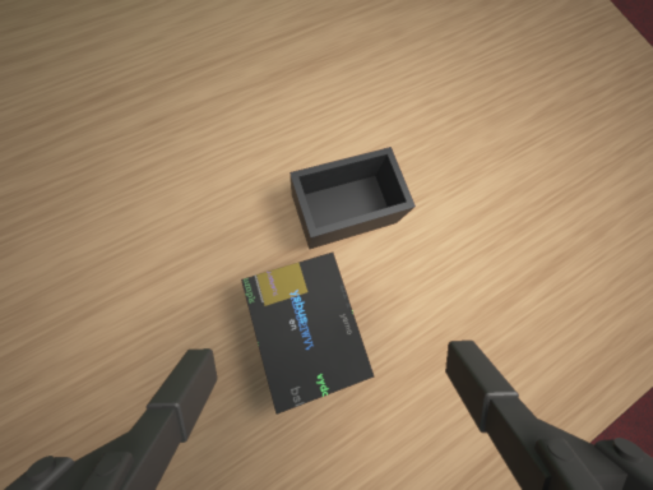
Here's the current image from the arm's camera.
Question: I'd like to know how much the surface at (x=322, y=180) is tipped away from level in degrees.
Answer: 90°.

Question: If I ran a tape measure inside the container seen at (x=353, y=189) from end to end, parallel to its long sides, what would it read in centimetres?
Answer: 11 cm.

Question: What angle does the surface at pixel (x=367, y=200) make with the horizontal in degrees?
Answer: 0°.

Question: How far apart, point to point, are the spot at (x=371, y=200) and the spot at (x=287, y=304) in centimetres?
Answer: 17 cm.

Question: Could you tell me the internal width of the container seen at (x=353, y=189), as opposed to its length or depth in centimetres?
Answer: 6 cm.

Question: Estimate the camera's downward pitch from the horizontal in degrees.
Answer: 76°.

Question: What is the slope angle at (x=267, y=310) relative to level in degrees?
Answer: 0°.

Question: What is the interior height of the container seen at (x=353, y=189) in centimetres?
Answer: 5 cm.

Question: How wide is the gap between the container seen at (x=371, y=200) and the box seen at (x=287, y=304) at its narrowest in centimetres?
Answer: 2 cm.

